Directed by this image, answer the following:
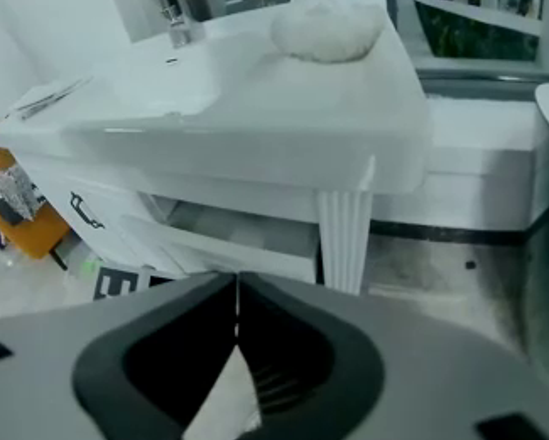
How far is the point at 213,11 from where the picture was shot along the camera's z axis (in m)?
0.890

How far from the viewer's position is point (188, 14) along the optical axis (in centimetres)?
44.8

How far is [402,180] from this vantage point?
0.144 metres

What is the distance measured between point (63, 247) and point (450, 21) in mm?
2325

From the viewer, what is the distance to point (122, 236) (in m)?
0.582

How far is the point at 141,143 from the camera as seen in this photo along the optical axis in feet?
0.662

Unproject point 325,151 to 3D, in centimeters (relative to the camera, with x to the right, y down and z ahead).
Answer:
(3.1, -3.9, 14.7)

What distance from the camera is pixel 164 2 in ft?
1.405

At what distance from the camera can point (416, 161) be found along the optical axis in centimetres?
13.2

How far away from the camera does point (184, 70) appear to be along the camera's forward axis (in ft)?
1.689

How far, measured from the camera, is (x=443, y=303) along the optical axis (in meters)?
0.824

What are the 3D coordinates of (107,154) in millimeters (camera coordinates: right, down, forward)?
(-184, -63, 239)

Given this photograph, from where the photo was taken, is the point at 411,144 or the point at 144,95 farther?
the point at 144,95

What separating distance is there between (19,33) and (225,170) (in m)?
1.563

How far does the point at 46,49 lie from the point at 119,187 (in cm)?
108.8

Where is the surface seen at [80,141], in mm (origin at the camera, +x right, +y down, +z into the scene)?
(-232, -81, 242)

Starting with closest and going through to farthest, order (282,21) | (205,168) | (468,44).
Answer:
(205,168)
(282,21)
(468,44)

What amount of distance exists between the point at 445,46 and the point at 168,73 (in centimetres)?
132.4

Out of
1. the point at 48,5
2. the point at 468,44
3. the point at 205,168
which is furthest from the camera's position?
the point at 468,44

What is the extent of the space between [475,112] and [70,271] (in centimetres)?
179.7

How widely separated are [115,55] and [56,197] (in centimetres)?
53.2

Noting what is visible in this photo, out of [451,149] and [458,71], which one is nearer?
[451,149]

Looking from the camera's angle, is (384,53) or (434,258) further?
(434,258)
